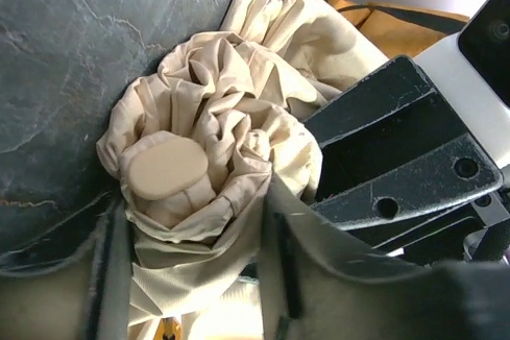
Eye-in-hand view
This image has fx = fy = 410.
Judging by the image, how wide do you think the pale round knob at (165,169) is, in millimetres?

I'd put it at 14 mm.

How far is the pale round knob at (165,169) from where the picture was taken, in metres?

Roughly 0.112 m from the viewpoint.

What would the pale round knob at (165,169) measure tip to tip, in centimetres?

Around 2.2 cm long.

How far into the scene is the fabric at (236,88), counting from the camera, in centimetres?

13.5 cm.

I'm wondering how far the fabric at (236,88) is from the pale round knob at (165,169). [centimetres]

About 3.9 cm.

